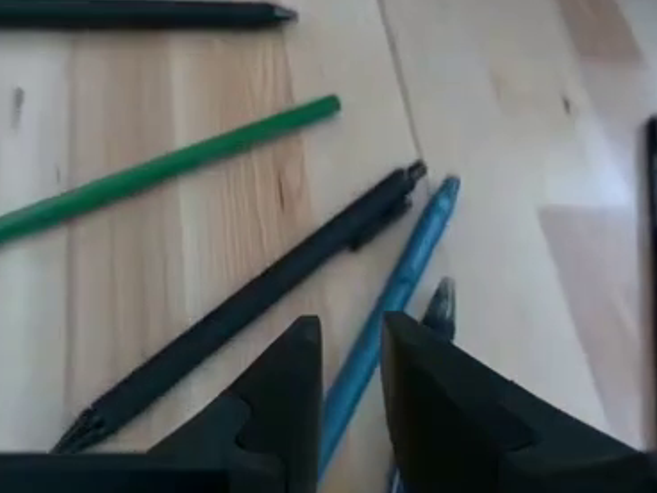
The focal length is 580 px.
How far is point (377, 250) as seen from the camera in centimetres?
19.7

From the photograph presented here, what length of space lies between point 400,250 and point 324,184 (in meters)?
0.035

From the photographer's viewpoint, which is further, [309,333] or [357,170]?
[357,170]

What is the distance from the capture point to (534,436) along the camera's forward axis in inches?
2.46

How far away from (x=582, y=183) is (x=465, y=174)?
0.173ft

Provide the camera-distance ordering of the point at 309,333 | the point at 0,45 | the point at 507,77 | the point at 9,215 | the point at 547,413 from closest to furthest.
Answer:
1. the point at 547,413
2. the point at 309,333
3. the point at 9,215
4. the point at 0,45
5. the point at 507,77

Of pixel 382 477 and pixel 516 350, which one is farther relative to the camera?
pixel 516 350

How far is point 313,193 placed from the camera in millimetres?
199

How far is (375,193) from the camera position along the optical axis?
0.198 m

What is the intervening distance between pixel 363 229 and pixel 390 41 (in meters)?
0.094

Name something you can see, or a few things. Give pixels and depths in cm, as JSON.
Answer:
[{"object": "blue pen", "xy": [400, 281], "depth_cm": 18.7}]

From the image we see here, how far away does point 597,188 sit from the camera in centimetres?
23.8

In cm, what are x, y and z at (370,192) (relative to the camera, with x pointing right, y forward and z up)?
(1.4, 19.9, 1.9)

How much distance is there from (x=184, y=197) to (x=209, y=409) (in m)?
0.127

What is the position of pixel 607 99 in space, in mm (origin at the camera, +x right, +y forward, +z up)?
(124, 263, 66)

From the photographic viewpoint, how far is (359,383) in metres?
0.169

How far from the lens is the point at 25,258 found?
0.533 ft

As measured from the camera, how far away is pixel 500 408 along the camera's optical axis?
0.069 meters
